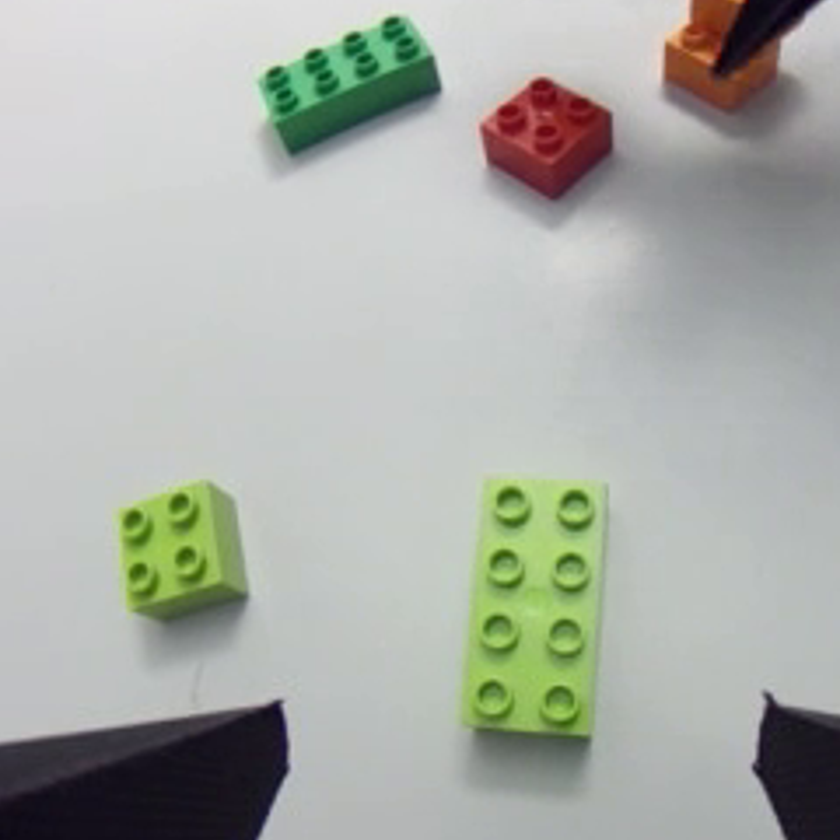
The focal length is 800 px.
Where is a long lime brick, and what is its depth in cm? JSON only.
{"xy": [544, 603], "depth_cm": 19.1}
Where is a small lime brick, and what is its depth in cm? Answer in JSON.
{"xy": [176, 547], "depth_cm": 20.4}
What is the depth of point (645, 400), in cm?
22.4
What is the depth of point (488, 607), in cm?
19.2
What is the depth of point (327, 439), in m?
0.23
